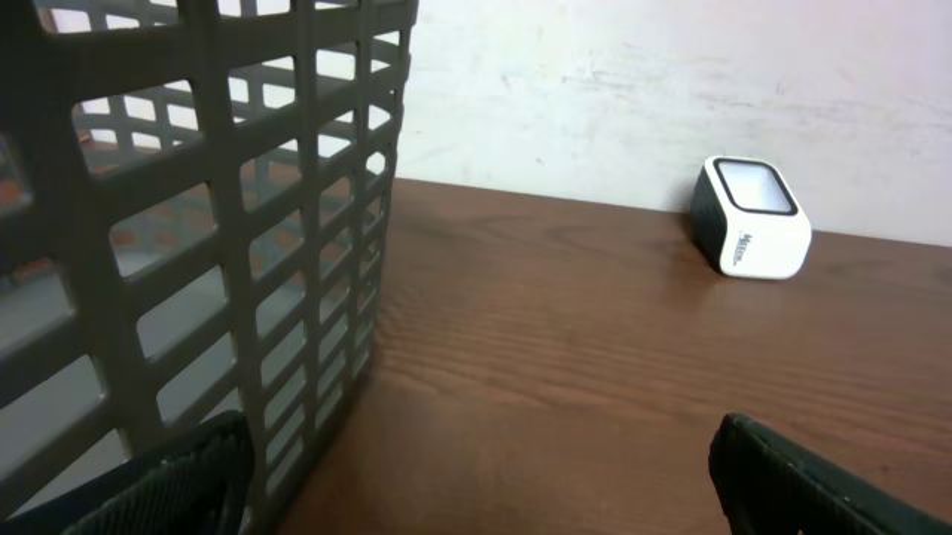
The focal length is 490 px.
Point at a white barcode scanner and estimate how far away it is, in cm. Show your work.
Position in the image: (751, 231)
Edges: (690, 213), (810, 223)
Apparent size = √((810 - 690)² + (223 - 213)²) = 120 px
True size ≈ 11.7 cm
Distance = focal length × true size / apparent size = 490 × 11.7 / 120 = 47.8 cm
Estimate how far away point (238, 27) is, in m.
0.108
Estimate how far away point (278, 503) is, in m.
0.229
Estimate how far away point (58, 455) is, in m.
0.096
